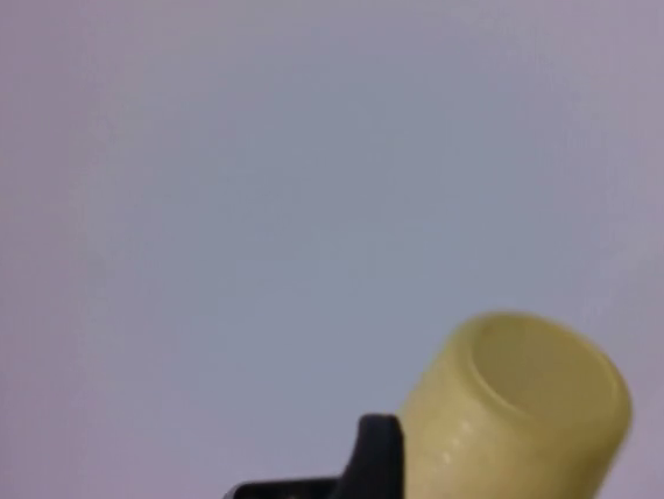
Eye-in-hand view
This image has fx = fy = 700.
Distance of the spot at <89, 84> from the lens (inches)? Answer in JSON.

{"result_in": 16.5}

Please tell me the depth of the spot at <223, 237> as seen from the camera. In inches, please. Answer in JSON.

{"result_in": 16.5}

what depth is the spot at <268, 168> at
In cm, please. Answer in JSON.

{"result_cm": 40.8}

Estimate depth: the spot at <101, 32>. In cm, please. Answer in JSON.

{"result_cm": 41.4}

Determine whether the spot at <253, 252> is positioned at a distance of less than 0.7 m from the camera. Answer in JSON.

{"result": true}

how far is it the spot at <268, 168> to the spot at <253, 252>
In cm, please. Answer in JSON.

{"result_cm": 5.0}

